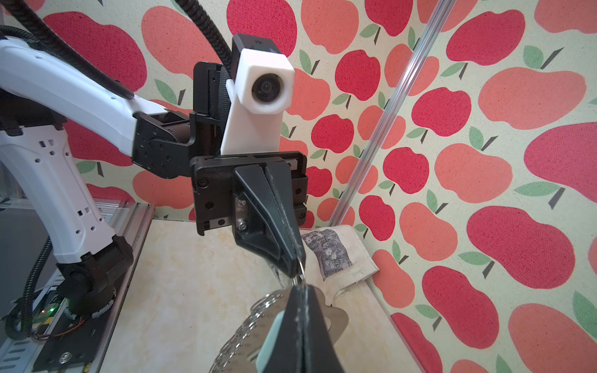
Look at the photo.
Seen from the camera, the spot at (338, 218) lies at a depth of 98.1 cm.
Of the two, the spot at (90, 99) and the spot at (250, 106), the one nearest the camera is the spot at (250, 106).
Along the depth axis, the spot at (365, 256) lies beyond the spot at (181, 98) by 20.2 cm.
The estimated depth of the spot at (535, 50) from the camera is 47.9 cm.
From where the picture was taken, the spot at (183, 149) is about 21.3 cm away.
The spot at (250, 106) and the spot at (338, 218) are 89.9 cm apart.
